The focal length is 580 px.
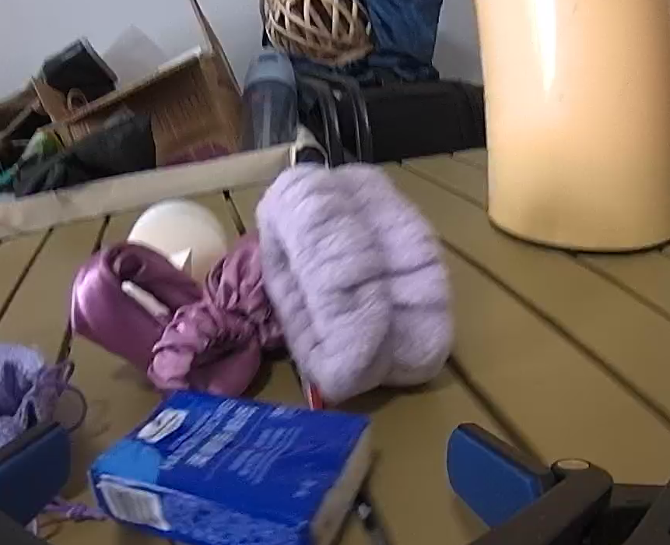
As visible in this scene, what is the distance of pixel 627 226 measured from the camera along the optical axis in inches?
12.61

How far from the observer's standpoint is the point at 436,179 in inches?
20.41

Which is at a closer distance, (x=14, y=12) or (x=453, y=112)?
(x=453, y=112)

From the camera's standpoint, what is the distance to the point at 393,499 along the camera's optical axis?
0.175 metres

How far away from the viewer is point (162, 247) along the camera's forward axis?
0.305 meters

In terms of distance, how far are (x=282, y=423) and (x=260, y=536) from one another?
43mm

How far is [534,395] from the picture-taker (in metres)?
0.217

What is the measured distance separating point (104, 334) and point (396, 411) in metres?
0.122

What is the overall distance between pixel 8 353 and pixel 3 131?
77.1 cm

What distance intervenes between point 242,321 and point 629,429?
164 millimetres

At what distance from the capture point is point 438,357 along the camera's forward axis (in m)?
0.215

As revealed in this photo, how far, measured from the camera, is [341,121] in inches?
23.15

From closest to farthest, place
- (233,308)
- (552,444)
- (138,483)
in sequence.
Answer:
(138,483) < (552,444) < (233,308)

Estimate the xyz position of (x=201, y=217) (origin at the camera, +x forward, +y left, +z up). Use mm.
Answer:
(315, 74, 31)

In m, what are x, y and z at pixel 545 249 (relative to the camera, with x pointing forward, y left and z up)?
(0.346, -0.132, 0.015)

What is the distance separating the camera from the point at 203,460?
6.24 inches

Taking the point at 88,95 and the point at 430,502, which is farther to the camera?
the point at 88,95

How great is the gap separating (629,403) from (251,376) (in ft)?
0.513

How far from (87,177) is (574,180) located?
18.96 inches

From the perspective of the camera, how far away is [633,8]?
10.83 inches

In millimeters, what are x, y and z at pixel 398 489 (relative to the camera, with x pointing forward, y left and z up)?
(180, -22, -70)

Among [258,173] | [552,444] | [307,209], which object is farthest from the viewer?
[258,173]

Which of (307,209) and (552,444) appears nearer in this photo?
(552,444)
